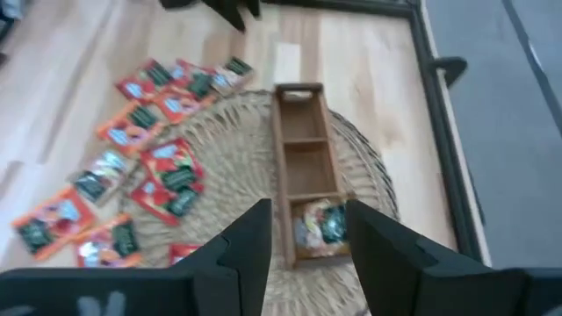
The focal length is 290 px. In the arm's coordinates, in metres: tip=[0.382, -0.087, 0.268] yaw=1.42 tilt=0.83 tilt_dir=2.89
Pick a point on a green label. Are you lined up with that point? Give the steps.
Green label: at (126, 245)
Going straight down, the gripper lands at: (264, 272)
Offset right in the picture ≈ -0.171 m
Offset up in the picture ≈ 0.027 m
Picture right, in the arm's axes = (cos(yaw), sin(yaw)) = (cos(1.42), sin(1.42)) = (0.150, 0.989)
Picture up, in the arm's axes = (-sin(yaw), cos(yaw)) = (-0.989, 0.150)
Move = offset right · picture right + offset up · picture up = -0.171 · (0.150, 0.989) + 0.027 · (-0.989, 0.150) = (-0.052, -0.165) m
Goal = tip + move = (0.382, -0.087) + (-0.052, -0.165) = (0.330, -0.252) m
Length of the move = √((-0.052)² + (-0.165)²) = 0.173 m
Lined up (within 0.02 m)? 0.173 ≥ 0.02, so no
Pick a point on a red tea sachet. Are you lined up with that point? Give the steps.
Red tea sachet: at (47, 227)
Going straight down, the gripper lands at: (264, 272)
Offset right in the picture ≈ -0.273 m
Offset up in the picture ≈ 0.046 m
Picture right, in the arm's axes = (cos(yaw), sin(yaw)) = (cos(1.42), sin(1.42)) = (0.150, 0.989)
Picture up, in the arm's axes = (-sin(yaw), cos(yaw)) = (-0.989, 0.150)
Move = offset right · picture right + offset up · picture up = -0.273 · (0.150, 0.989) + 0.046 · (-0.989, 0.150) = (-0.086, -0.263) m
Goal = tip + move = (0.382, -0.087) + (-0.086, -0.263) = (0.296, -0.350) m
Length of the move = √((-0.086)² + (-0.263)²) = 0.277 m
Lined up (within 0.02 m)? 0.277 ≥ 0.02, so no
